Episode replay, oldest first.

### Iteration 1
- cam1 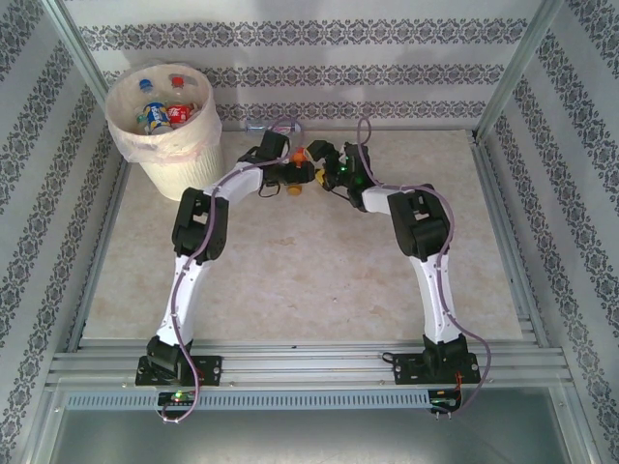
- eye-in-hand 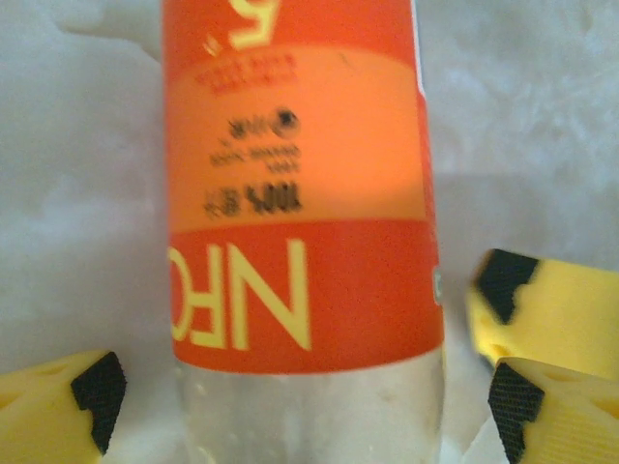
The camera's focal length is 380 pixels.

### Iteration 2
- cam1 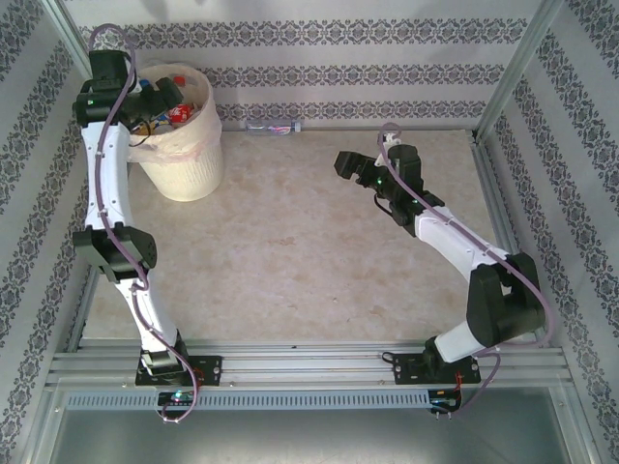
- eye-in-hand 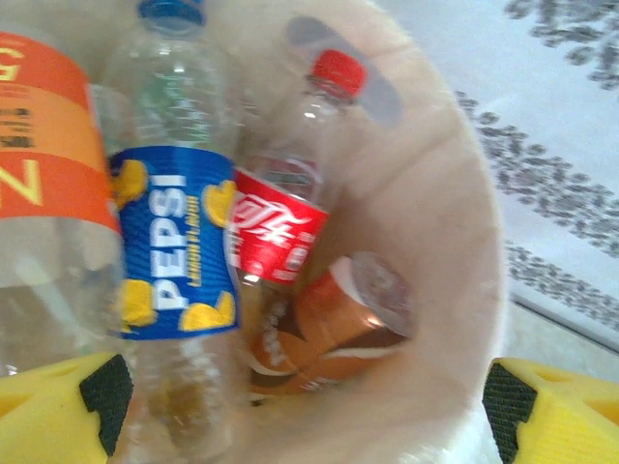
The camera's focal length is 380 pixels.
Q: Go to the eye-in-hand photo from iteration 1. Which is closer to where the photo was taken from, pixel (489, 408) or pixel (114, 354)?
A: pixel (114, 354)
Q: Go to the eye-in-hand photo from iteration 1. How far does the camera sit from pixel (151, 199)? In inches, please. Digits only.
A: 4.1
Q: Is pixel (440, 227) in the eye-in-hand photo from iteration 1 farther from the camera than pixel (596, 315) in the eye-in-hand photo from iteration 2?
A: No.
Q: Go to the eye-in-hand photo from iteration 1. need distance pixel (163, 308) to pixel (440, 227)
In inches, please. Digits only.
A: 4.0
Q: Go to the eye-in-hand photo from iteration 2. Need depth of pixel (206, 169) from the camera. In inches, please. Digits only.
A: 6.5
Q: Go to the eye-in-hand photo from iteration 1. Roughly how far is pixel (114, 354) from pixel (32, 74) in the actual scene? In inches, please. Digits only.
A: 2.9
